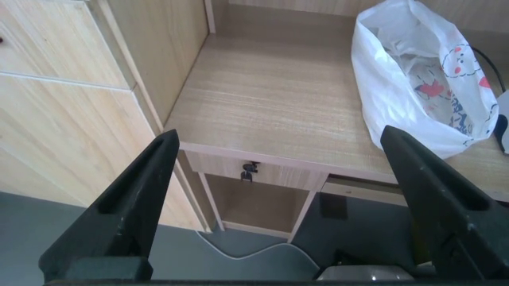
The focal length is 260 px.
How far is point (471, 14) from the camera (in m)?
0.632
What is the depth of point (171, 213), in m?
0.858
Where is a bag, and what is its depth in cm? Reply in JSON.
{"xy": [426, 94], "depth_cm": 52.4}
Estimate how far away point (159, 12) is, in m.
0.397
